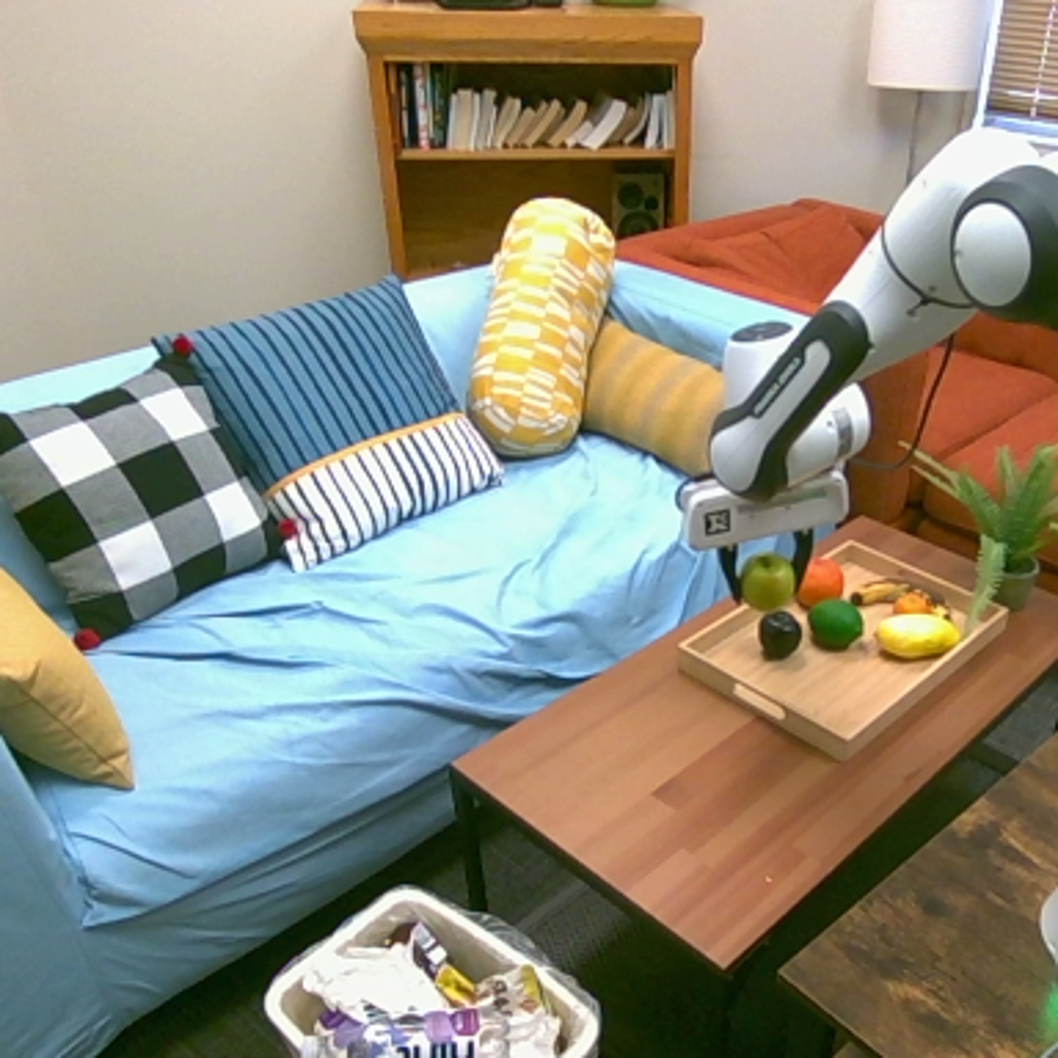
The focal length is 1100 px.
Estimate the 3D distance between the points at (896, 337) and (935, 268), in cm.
7.3
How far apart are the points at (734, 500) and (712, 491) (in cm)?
2.8
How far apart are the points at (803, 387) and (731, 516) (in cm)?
29.4
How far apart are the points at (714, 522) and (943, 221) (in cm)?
48.4
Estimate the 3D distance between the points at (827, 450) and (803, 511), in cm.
18.7
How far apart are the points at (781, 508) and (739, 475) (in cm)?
20.7
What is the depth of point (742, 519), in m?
1.27
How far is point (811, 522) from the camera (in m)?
1.30
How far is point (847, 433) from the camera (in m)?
1.11
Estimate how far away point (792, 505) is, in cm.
127.6
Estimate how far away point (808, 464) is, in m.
1.09
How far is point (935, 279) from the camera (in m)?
0.88
